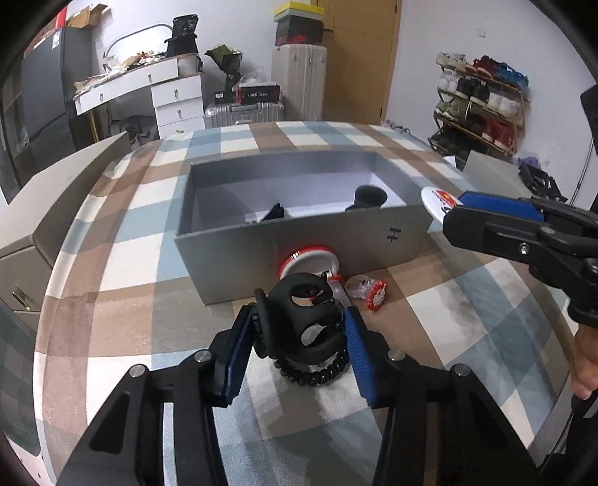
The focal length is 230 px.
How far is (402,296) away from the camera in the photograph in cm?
16.9

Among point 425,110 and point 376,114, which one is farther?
point 376,114

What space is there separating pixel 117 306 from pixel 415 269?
0.847ft

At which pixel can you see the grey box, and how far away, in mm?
[299,239], 133 mm

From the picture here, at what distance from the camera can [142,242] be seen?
0.191 m

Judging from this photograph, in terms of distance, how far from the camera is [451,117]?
3.501 ft

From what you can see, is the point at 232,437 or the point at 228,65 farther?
the point at 228,65

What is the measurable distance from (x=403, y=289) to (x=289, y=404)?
124 mm

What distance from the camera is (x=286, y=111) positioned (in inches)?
52.74

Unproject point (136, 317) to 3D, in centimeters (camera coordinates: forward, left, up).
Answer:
(13.8, 12.3, -4.7)

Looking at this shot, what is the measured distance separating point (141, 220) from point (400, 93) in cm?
241.6

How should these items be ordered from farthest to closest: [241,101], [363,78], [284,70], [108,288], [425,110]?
[363,78] > [425,110] > [284,70] > [241,101] > [108,288]

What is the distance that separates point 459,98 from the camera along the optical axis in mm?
930

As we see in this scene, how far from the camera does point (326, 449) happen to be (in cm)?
9.3

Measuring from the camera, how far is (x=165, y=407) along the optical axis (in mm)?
98

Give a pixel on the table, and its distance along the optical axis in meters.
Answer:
[123, 261], 0.172 meters

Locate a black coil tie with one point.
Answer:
[313,375]

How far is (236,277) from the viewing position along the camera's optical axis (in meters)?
0.142

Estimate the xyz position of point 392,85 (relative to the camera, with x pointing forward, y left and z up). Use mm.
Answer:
(1712, -940, 1722)

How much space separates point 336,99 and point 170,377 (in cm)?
230.3
